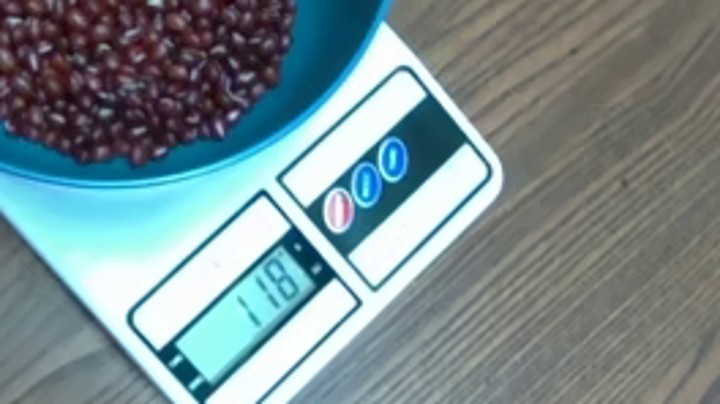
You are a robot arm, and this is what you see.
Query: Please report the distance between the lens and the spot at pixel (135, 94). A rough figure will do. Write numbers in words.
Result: Two hundred seventy-nine millimetres
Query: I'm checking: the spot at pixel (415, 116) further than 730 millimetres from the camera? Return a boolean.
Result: False
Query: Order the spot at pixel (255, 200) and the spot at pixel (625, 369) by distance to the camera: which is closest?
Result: The spot at pixel (255, 200)
